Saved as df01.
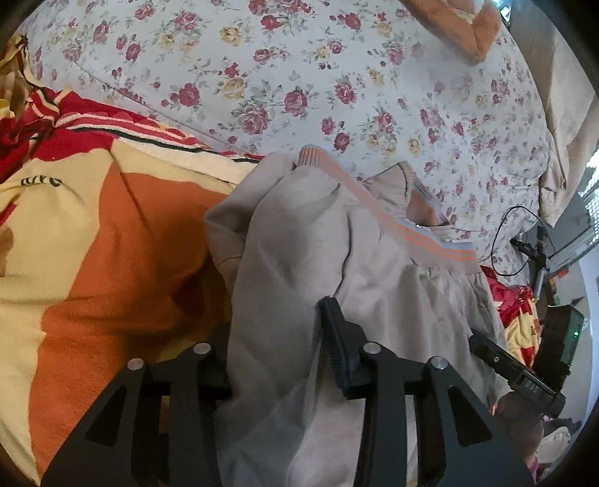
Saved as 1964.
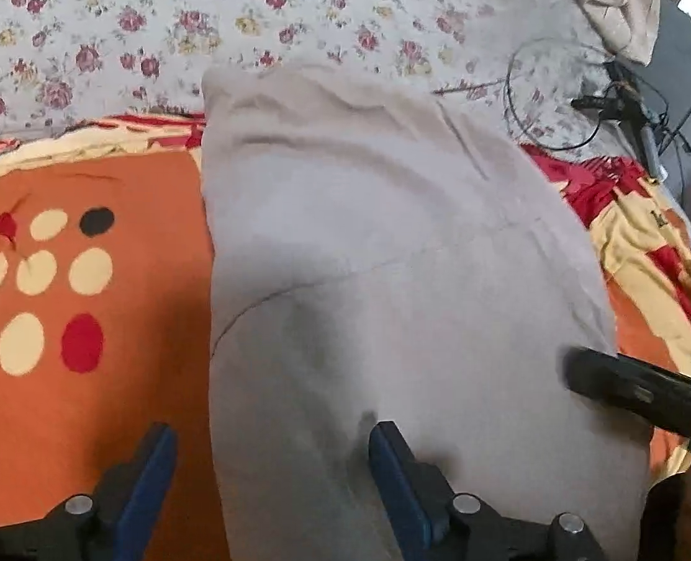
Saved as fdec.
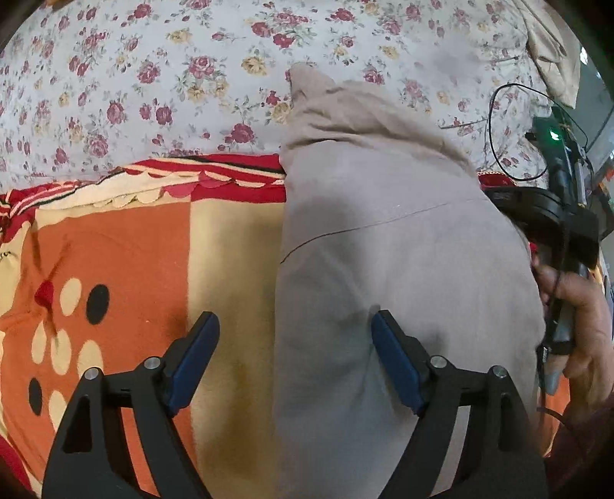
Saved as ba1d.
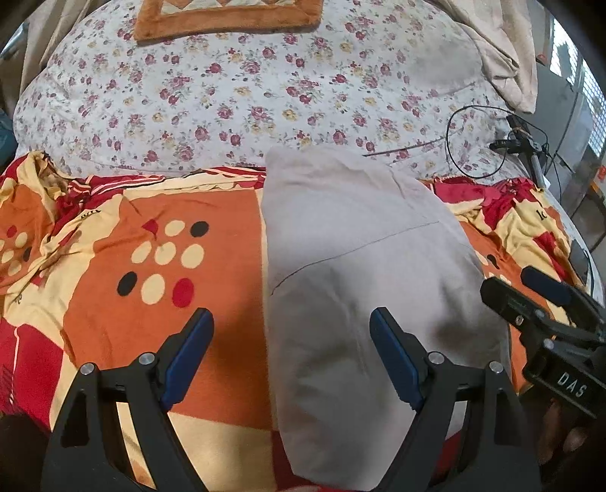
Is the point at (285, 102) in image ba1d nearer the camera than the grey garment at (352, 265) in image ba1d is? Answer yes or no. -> No.
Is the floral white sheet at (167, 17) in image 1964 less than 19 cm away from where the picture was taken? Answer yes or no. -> No.
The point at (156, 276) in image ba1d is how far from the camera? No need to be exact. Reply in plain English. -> The point at (156, 276) in image ba1d has a depth from the camera of 23 cm.
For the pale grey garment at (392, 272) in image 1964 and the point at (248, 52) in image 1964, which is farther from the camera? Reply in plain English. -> Of the pair the pale grey garment at (392, 272) in image 1964 and the point at (248, 52) in image 1964, the one farther out is the point at (248, 52) in image 1964.
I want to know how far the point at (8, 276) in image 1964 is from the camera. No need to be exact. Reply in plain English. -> The camera is separated from the point at (8, 276) in image 1964 by 16 cm.
